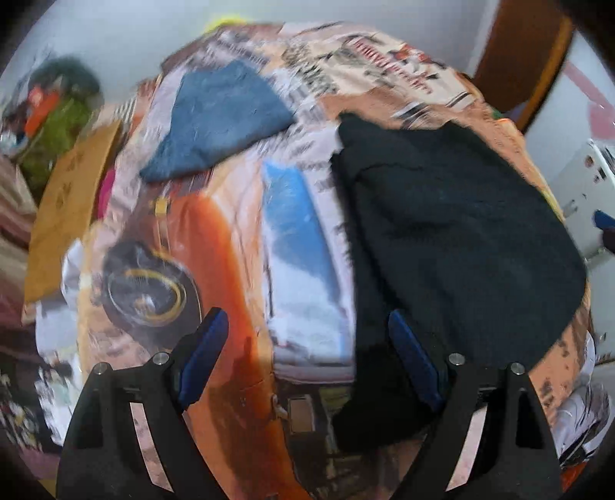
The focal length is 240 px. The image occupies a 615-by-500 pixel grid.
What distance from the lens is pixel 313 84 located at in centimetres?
33.3

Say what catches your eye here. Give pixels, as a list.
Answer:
- black pants (461, 231)

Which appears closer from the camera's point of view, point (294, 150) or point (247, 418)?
point (247, 418)

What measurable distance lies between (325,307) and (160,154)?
339 mm

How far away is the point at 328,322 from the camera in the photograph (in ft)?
0.48

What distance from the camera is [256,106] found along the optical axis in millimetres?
329

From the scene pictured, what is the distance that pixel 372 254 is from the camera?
0.16 m

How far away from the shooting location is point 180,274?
23.7cm

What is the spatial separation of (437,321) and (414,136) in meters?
0.20

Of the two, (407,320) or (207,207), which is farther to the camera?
(207,207)

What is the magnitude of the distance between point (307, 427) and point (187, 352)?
9.4 centimetres

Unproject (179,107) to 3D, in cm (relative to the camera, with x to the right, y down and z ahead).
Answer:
(-24.9, -27.3, 34.8)

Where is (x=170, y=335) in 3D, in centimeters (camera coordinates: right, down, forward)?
(-14.3, 9.0, 20.3)

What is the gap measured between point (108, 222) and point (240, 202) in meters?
0.20

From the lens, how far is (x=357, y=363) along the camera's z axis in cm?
12.7

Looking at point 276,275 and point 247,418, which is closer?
point 247,418

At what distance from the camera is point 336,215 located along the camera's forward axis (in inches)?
7.55

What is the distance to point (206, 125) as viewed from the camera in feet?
1.08
